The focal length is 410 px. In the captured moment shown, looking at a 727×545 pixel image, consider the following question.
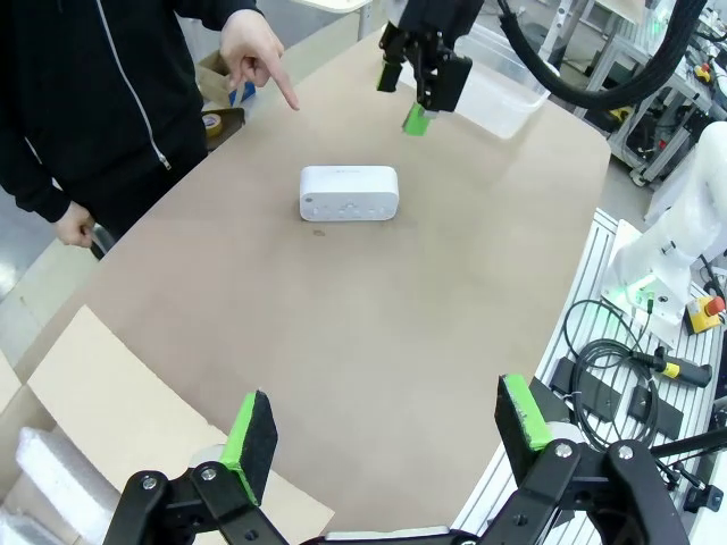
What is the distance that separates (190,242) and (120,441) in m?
0.307

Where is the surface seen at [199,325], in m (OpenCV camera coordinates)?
(-0.210, 0.065, 0.502)

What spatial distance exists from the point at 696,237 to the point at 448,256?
0.465 m

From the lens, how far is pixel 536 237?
61.4 cm

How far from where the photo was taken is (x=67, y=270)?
1422 millimetres

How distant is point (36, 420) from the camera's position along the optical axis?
37.1 cm

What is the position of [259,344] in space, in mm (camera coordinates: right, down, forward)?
(-127, 87, 500)

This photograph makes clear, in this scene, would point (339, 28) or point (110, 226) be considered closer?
point (110, 226)

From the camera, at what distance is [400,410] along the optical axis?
1.571ft

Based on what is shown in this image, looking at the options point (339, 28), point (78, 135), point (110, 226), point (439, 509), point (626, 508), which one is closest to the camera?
point (626, 508)

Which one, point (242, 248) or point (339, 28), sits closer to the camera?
point (242, 248)

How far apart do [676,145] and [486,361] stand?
1936 mm

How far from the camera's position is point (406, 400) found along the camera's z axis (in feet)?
1.593

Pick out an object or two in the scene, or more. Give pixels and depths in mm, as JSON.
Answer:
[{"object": "table", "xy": [454, 273], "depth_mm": 571}]

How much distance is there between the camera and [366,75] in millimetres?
758

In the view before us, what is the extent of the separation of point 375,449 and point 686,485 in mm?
679

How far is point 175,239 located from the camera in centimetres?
55.5

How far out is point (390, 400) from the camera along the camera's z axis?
484mm
